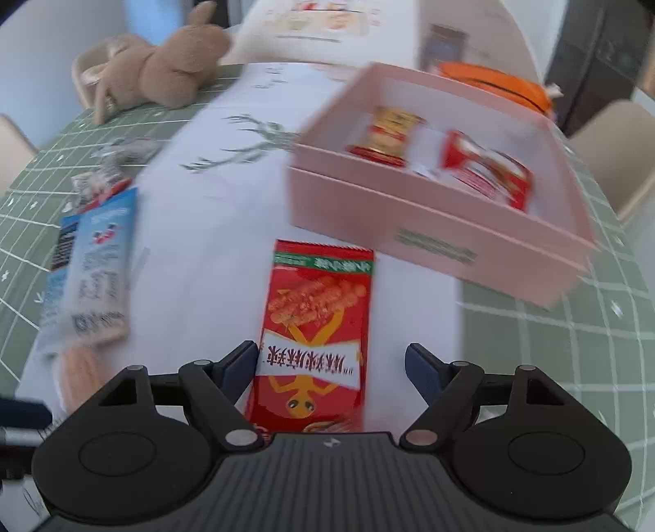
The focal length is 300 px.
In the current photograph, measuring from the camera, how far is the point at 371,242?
0.195 meters

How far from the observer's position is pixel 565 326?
0.560ft

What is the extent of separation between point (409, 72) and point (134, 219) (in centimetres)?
29.3

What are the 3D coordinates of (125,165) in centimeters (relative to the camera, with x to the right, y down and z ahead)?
(-22.4, -12.0, 26.4)

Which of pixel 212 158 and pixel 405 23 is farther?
pixel 405 23

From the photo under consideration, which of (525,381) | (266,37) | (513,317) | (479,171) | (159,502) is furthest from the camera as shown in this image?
(266,37)

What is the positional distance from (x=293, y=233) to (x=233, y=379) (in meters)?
0.123

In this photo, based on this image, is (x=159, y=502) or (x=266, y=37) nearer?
(x=159, y=502)

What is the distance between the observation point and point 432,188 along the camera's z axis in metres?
0.147

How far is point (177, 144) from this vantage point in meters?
0.278

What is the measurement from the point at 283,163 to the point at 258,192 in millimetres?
42

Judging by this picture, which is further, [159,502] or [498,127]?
[498,127]

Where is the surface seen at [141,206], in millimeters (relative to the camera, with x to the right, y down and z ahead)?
(-164, -60, 224)

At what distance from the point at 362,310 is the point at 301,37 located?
0.439 metres

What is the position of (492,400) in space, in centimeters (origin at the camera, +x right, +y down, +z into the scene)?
(5.0, 3.8, 7.9)

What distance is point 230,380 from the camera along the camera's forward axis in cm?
10.2

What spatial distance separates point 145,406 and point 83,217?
0.233m

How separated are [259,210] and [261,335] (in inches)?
4.23

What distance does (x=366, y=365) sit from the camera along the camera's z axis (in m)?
0.144

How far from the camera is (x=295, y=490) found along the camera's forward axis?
0.042 m

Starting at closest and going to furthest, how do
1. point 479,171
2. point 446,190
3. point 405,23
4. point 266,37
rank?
point 446,190 < point 479,171 < point 405,23 < point 266,37

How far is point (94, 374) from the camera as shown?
119 millimetres

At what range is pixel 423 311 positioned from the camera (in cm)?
17.7
